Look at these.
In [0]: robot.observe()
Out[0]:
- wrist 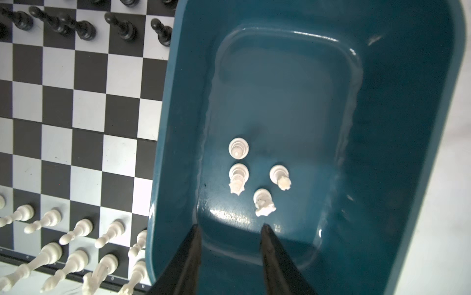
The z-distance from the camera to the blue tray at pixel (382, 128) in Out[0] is 4.9 inches.
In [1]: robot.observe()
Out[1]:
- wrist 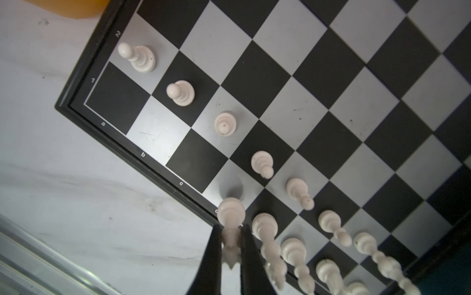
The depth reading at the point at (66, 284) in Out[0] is 7.8 inches.
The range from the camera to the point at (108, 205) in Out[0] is 6.7 inches.
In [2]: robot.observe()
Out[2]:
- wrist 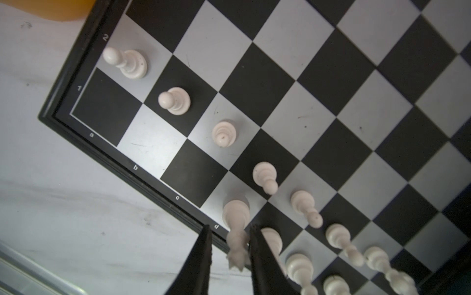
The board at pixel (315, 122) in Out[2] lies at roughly 4.3 inches from the camera.
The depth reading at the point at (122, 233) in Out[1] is 6.4 inches.
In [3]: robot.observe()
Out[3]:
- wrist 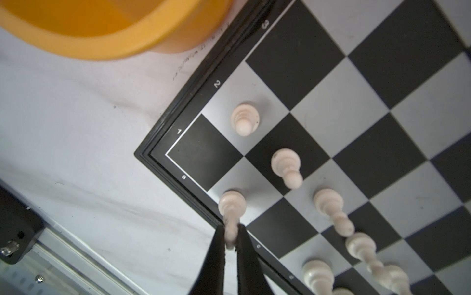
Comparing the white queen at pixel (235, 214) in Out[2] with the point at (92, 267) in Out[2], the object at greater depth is the point at (92, 267) in Out[2].
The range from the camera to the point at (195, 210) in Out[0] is 7.0 inches.
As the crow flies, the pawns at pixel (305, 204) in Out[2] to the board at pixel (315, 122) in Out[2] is 2.0 inches.
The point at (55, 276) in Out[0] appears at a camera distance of 6.1 inches.
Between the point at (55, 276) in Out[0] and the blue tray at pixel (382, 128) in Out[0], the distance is 12.2 inches.
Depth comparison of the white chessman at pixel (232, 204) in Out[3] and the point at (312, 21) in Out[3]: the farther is the white chessman at pixel (232, 204) in Out[3].
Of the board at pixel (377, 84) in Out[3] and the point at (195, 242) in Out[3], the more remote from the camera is the point at (195, 242) in Out[3].
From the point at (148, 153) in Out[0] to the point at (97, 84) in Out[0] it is 3.2 inches.
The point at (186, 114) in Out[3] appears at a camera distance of 3.9 inches.
